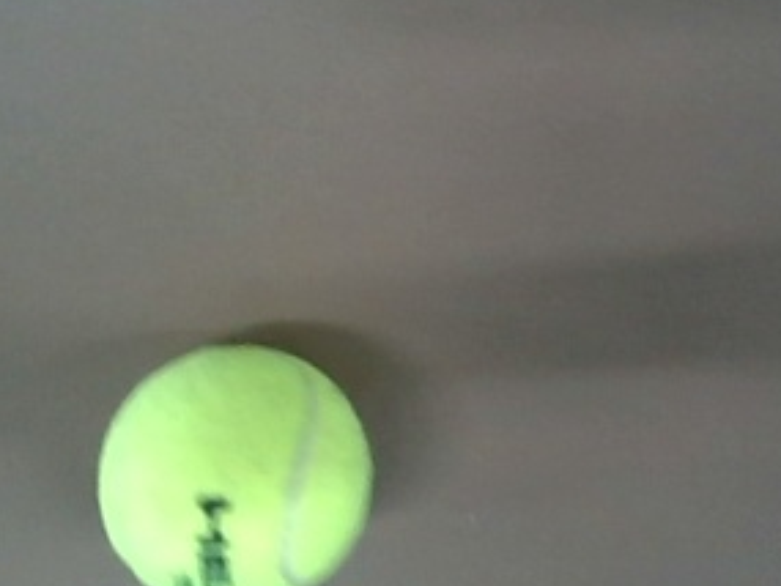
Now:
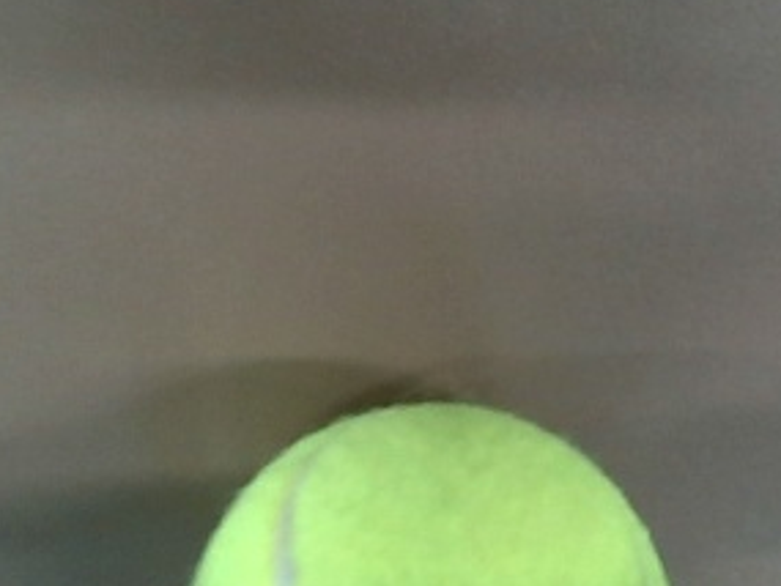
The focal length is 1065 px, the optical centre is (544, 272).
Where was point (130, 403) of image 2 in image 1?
[107, 348]
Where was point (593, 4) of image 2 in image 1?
[306, 109]
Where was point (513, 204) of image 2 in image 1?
[291, 222]
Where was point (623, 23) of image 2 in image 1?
[327, 117]
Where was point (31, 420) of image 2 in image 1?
[59, 359]
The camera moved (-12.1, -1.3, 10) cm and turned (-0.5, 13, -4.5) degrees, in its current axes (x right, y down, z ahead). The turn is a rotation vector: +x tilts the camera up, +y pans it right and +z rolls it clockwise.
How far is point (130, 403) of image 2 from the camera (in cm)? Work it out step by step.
Match in image 1: (107, 348)
Lens distortion: small
Without the rotation = (107, 348) rotated by (0.5, -13, 4.5) degrees = (-215, 299)
Parallax in x = -215 − 130 = -345 px
Pixels from centre = -215 − 544 = -759 px
Depth = (focal length × move right − pixels from centre × move ahead) ÷ parallax = (1065 × (-12.1) − (-759) × 10) ÷ (-345) = (-12886.5 − (-7590)) ÷ (-345) = -5296.5 ÷ (-345) = 15.4 cm
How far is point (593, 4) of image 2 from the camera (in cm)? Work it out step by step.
Match in image 1: (306, 109)
Lens distortion: small
Without the rotation = (306, 109) rotated by (0.5, -13, 4.5) degrees = (49, 56)
Parallax in x = 49 − 593 = -544 px
Pixels from centre = 49 − 544 = -495 px
Depth = (focal length × move right − pixels from centre × move ahead) ÷ parallax = (1065 × (-12.1) − (-495) × 10) ÷ (-544) = (-12886.5 − (-4950)) ÷ (-544) = -7936.5 ÷ (-544) = 14.6 cm
